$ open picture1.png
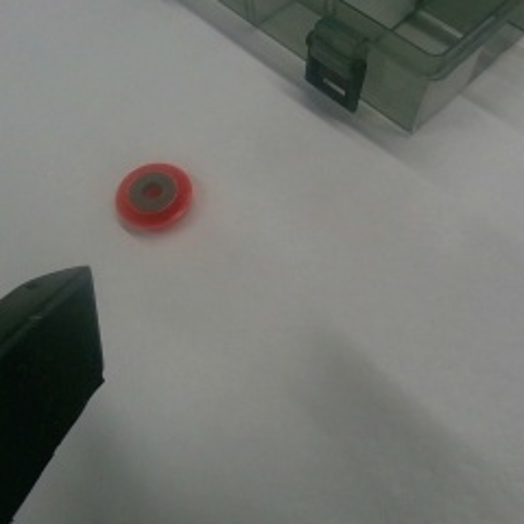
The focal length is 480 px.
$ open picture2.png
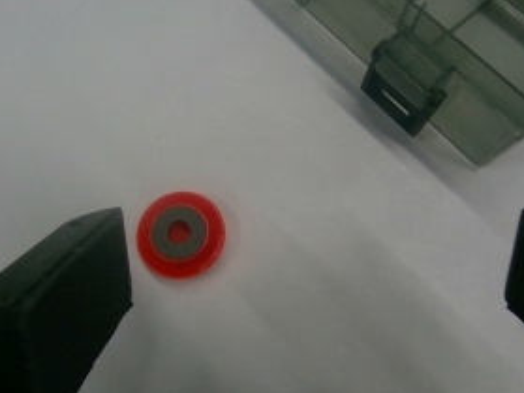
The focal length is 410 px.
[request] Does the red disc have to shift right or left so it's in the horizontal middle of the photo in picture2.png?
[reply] right
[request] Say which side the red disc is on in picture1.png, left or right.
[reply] left
